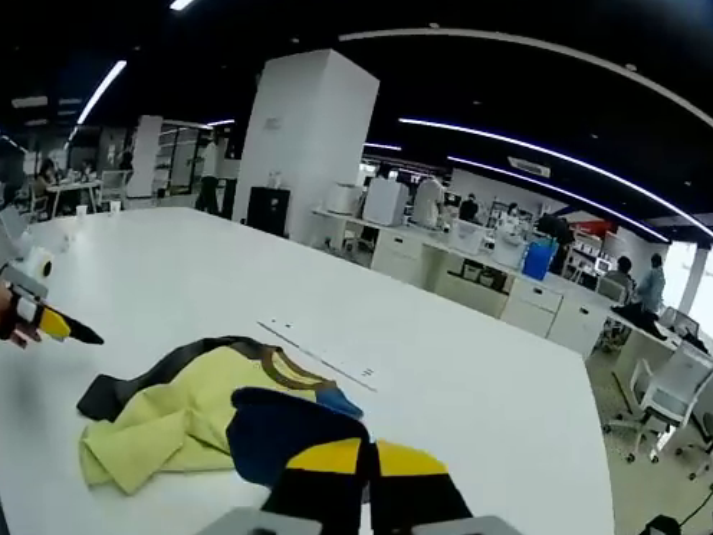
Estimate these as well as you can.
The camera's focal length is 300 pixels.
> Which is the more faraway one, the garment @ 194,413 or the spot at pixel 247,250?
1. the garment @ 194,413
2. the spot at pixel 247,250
2. the spot at pixel 247,250
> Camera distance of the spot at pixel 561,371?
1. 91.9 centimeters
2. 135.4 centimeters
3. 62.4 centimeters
3. 62.4 centimeters
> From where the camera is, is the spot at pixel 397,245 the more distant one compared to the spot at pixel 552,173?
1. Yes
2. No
2. No
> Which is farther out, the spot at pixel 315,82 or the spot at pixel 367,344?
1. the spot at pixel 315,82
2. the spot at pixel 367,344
1. the spot at pixel 315,82
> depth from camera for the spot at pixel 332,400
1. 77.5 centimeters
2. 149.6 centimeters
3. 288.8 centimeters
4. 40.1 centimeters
4. 40.1 centimeters
